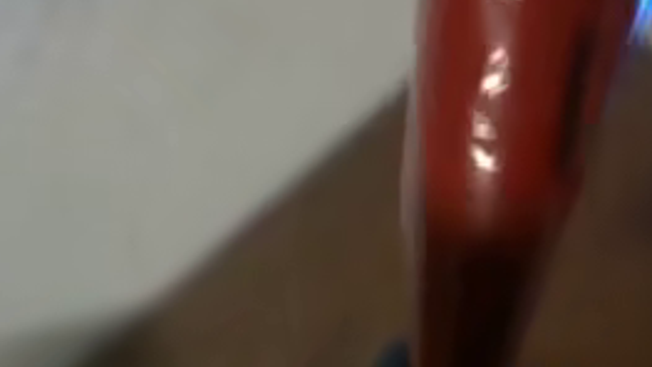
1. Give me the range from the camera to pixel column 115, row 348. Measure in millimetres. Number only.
538
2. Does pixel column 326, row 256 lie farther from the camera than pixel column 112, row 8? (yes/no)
Yes
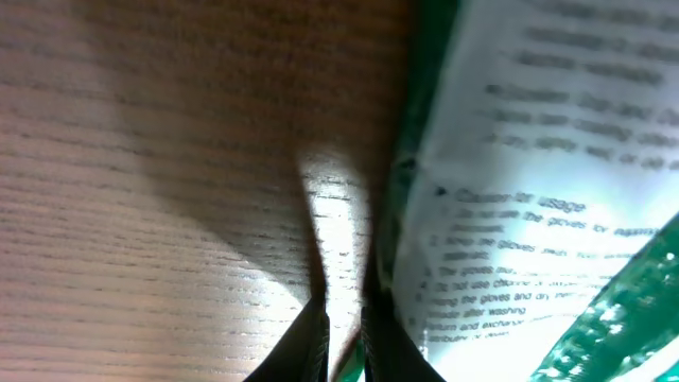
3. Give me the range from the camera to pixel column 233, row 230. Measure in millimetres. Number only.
75
